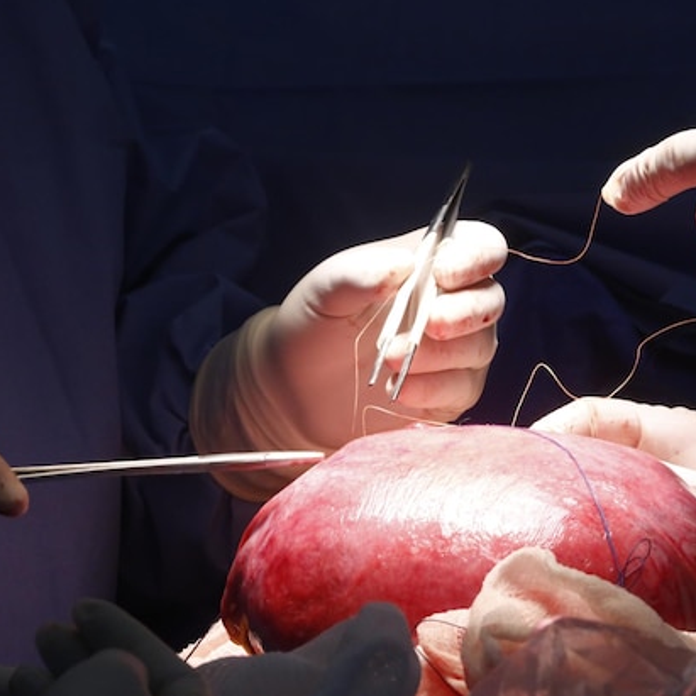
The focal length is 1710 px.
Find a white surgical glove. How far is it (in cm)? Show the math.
Position in the image: (339, 356)
Endpoints: (193, 441), (505, 254)
Span in pixels = sqrt((505 - 193)^2 + (441 - 254)^2) = 364 px
Real span: about 16.0 cm
Distance = focal length * real span / span in pixels = 1710 * 16.0 / 364 = 75.2 cm
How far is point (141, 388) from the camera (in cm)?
82.9
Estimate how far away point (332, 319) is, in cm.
74.5
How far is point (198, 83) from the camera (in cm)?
98.3
